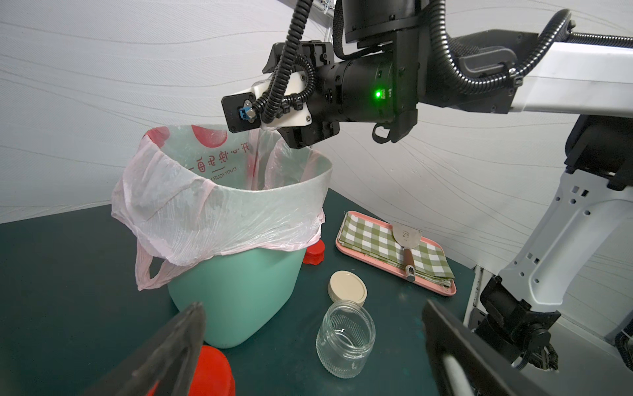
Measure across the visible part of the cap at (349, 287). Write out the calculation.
True size ≈ 8.1 cm
Opposite edges: (328, 284), (366, 290)
Size in pixels = sqrt((366 - 328)^2 + (290 - 284)^2) = 38 px
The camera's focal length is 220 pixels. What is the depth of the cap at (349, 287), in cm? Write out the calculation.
Depth = focal length * true size / size in pixels = 220 * 8.1 / 38 = 46.9 cm
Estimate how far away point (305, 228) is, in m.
0.27
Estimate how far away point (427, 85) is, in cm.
17.4
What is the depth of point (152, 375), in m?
0.07
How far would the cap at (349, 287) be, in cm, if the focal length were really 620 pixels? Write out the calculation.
Depth = focal length * true size / size in pixels = 620 * 8.1 / 38 = 132.2 cm
